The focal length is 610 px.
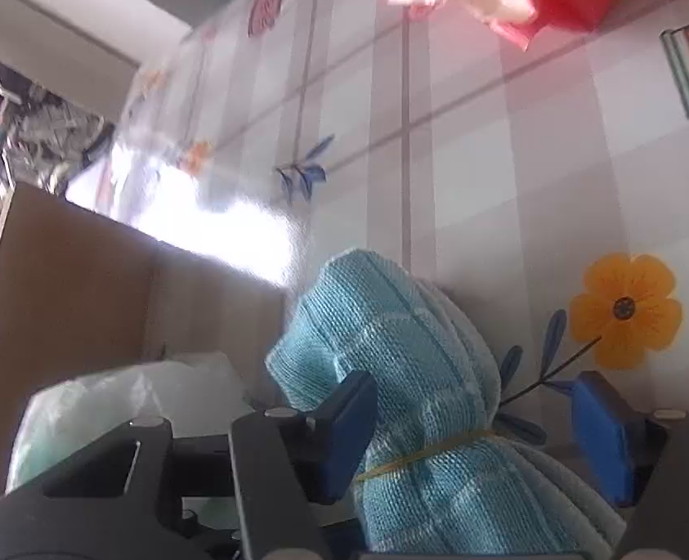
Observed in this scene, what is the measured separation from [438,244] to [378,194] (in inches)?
2.04

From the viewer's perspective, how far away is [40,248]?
38.2 centimetres

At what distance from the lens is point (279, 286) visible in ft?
1.055

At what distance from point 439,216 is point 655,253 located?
9.6 centimetres

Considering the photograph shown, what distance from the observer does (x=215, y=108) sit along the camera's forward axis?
0.473 m

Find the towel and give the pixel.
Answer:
[439, 480]

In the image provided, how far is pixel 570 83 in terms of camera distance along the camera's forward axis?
221mm

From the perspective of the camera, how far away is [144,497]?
0.244ft

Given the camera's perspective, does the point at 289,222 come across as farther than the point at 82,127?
No

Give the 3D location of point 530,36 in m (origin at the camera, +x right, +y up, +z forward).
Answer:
(0.075, 0.103, 0.234)

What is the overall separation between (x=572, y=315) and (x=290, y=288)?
6.25 inches

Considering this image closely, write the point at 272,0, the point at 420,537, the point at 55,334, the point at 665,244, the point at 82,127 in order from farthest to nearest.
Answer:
the point at 82,127
the point at 272,0
the point at 55,334
the point at 665,244
the point at 420,537

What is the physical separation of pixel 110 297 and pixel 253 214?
0.131 meters

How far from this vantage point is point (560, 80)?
22.5 cm

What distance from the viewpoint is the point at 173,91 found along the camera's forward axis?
22.74 inches

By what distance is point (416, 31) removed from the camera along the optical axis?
0.309 m

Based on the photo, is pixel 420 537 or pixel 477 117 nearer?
pixel 420 537

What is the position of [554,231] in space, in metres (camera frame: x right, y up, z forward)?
(0.074, 0.017, 0.208)
